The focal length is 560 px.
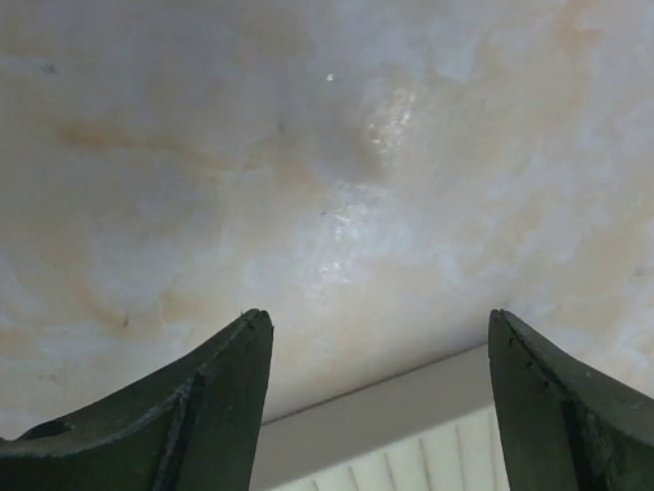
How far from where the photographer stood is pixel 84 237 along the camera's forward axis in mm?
166

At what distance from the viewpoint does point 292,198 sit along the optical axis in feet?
0.572

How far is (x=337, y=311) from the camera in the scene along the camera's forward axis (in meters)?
0.200

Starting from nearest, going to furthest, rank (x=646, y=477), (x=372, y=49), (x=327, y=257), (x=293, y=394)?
(x=646, y=477), (x=372, y=49), (x=327, y=257), (x=293, y=394)

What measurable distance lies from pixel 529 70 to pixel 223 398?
0.134 m

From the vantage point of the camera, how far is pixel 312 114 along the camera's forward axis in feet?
0.533

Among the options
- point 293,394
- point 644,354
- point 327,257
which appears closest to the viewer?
point 327,257

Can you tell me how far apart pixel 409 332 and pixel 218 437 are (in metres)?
0.121

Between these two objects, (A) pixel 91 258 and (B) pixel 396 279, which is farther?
(B) pixel 396 279

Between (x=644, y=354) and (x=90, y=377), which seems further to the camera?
(x=644, y=354)

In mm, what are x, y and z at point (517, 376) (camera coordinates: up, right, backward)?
(-28, 40, -114)

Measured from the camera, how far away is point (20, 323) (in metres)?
0.175

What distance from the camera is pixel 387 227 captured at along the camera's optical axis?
187 mm

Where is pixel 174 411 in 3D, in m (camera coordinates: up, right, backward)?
(-0.025, -0.022, -0.085)

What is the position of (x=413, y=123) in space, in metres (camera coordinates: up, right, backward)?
(0.037, 0.027, -0.170)

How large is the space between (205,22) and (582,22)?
0.112m

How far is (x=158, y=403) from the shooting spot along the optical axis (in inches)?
3.41

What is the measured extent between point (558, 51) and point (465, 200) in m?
0.055

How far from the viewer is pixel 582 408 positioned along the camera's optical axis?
8.0cm

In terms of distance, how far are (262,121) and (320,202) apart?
32 millimetres

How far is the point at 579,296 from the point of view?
22.5cm

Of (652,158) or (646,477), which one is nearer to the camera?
(646,477)

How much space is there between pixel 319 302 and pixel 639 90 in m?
0.132
